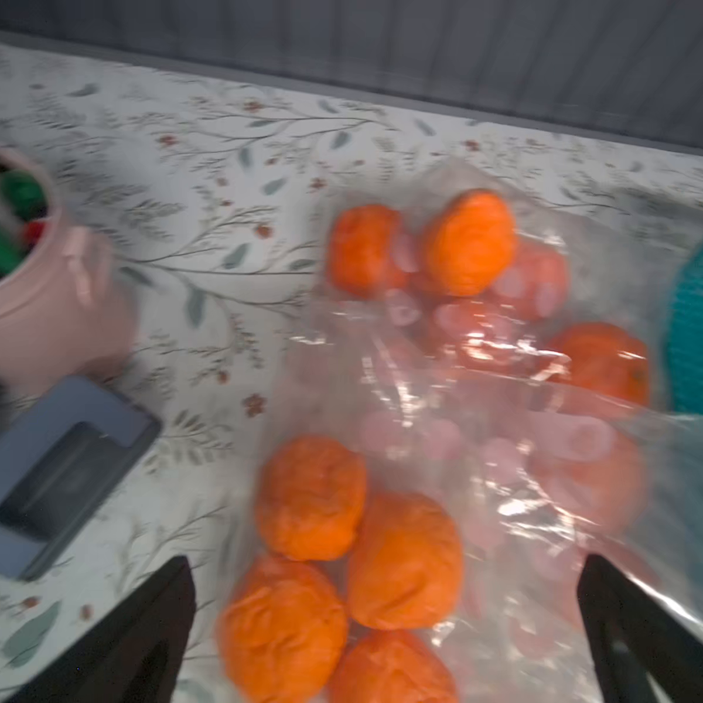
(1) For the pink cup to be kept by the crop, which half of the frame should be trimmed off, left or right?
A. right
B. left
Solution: A.
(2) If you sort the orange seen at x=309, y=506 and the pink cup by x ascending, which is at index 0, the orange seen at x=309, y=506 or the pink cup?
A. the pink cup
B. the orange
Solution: A.
